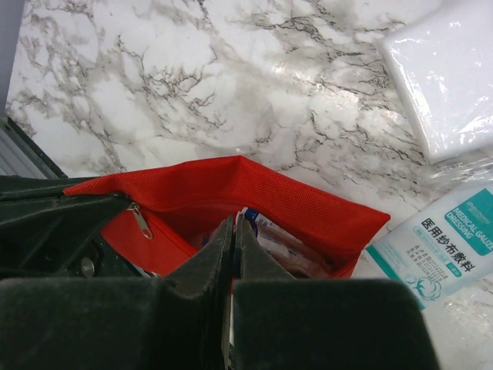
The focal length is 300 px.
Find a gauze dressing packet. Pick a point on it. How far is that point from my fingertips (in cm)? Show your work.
Where the fingertips would meet: pixel (236, 226), depth ≈ 14.9 cm
Gauze dressing packet: pixel (435, 243), depth ≈ 21.8 cm
Forward = object depth − fingertip depth = 21.8 − 14.9 = 6.9 cm
Right of the fingertips ≈ 14.2 cm
Down from the fingertips ≈ 2.1 cm
Total distance = √(forward² + right² + down²) = √(6.9² + 14.2² + 2.1²) = 15.9 cm
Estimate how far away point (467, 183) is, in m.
0.207
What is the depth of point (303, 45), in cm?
25.9
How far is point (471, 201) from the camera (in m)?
0.206
